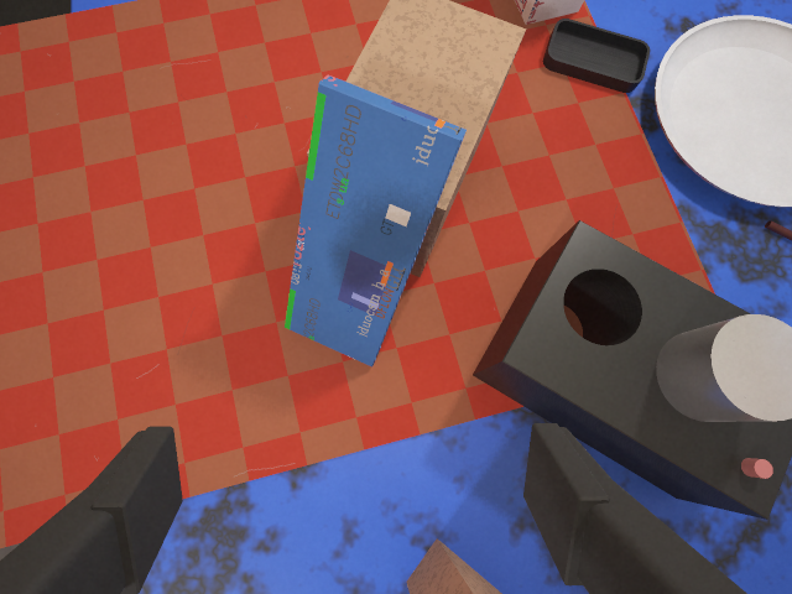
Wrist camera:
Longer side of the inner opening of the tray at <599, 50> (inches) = 2.4
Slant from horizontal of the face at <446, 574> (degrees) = 90
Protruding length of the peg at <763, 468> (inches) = 0.3
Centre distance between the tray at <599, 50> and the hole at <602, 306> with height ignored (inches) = 7.7
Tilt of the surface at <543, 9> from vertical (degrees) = 0
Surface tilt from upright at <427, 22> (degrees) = 90
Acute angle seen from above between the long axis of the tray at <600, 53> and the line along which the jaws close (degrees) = 20
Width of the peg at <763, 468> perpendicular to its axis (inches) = 0.3
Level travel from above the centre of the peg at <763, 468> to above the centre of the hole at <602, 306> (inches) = 3.6
